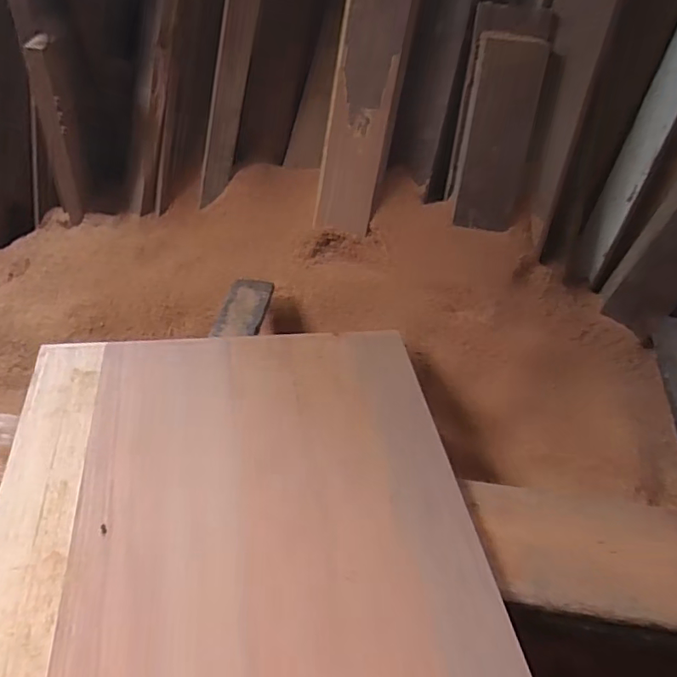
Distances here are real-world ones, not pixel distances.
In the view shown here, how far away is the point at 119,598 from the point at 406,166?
90.7cm

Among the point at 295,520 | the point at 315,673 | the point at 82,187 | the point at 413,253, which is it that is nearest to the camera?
the point at 315,673

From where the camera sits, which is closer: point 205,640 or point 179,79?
point 205,640

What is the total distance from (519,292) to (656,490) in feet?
1.457

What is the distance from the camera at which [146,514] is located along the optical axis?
721 millimetres

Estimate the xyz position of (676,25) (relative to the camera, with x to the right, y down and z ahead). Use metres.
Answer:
(0.603, -0.557, 0.974)

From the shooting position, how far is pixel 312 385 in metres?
0.893

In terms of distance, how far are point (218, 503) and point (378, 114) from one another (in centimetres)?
77.6

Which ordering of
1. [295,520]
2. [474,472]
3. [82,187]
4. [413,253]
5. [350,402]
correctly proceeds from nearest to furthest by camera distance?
[295,520], [350,402], [474,472], [413,253], [82,187]

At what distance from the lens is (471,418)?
1.024 meters

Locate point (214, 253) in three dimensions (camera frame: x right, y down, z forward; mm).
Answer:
(-282, -195, 1245)

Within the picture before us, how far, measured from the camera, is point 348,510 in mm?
721

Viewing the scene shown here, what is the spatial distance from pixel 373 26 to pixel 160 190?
2.031 feet

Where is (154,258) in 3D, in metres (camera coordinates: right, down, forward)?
(-0.428, -0.187, 1.270)

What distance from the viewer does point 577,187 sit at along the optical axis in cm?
113.5

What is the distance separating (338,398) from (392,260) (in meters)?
0.390

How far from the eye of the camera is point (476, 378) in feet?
3.424

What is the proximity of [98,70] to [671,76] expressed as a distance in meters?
1.176

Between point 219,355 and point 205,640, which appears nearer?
point 205,640

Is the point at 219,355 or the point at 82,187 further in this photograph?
the point at 82,187

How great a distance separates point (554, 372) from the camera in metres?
1.010

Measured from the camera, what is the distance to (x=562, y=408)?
0.975 meters

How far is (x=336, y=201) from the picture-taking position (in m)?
1.153
